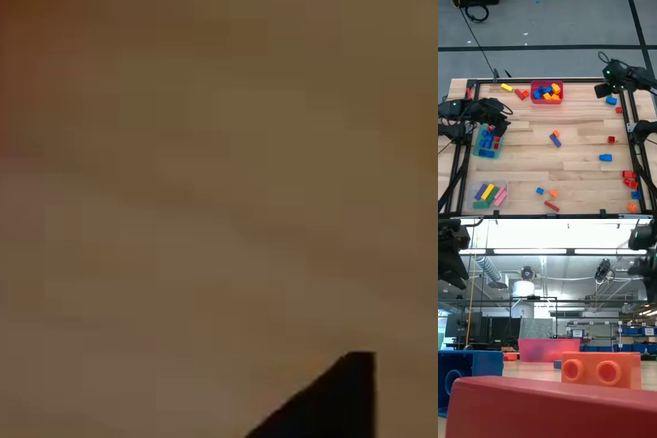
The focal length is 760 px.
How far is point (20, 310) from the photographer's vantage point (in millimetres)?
310

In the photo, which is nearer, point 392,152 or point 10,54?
point 392,152

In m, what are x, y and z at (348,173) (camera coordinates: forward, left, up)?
(0.289, -0.050, 0.017)

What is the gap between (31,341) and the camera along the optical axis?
0.308 metres

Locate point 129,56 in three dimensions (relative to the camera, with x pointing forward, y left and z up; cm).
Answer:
(31.5, 3.3, 6.3)

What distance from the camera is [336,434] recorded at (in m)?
0.077

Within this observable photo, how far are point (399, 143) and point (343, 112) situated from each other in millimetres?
25

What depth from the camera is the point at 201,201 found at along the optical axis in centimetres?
30.0

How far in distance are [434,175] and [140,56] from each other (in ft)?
0.407

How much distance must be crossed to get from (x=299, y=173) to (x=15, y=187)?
111 millimetres

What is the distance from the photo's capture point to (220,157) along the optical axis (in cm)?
30.1

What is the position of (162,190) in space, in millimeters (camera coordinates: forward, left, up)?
(304, 20, 11)

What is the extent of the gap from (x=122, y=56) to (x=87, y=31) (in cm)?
1.8

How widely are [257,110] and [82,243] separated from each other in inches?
3.31

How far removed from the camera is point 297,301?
28.6 centimetres

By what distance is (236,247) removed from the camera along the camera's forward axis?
29.5cm

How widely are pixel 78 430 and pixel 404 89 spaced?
0.178m

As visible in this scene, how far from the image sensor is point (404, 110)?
0.287 m

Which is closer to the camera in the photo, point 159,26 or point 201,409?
point 201,409

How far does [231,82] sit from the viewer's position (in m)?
0.304

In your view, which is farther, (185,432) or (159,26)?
(159,26)
